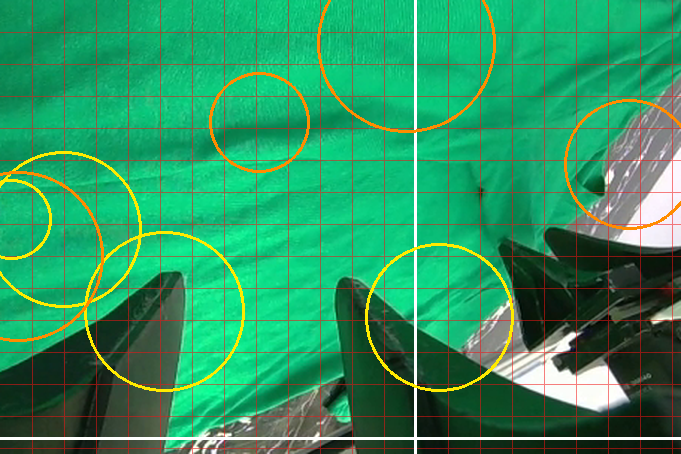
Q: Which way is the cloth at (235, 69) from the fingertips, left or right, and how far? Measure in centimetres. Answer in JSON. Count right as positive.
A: {"right_cm": -1.0}
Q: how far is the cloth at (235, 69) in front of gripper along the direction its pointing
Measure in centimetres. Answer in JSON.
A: {"estimate_cm": 9.2}
